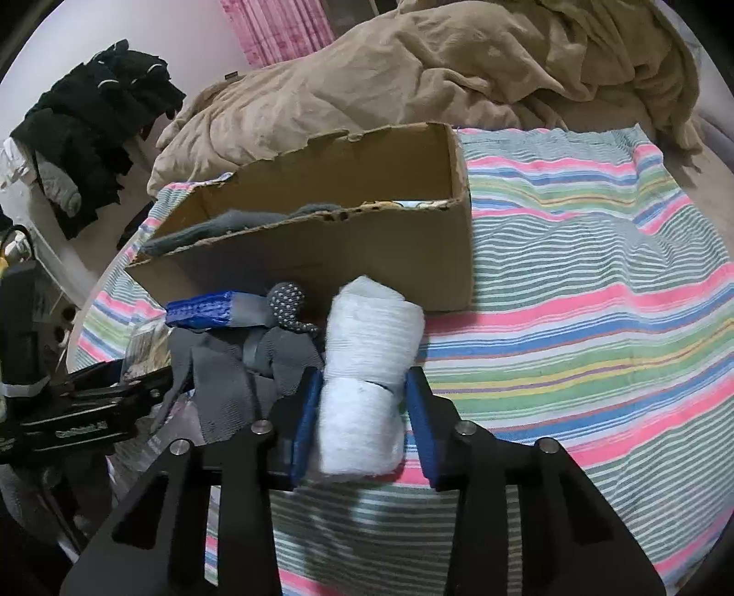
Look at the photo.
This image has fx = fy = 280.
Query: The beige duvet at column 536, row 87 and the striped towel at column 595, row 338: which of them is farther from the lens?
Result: The beige duvet
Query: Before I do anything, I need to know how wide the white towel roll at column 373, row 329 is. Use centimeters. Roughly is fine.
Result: 3 centimeters
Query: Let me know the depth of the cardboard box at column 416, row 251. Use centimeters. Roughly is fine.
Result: 12 centimeters
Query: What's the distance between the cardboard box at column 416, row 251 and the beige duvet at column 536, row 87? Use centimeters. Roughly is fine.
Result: 33 centimeters
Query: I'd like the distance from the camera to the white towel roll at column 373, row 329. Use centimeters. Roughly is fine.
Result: 12 centimeters
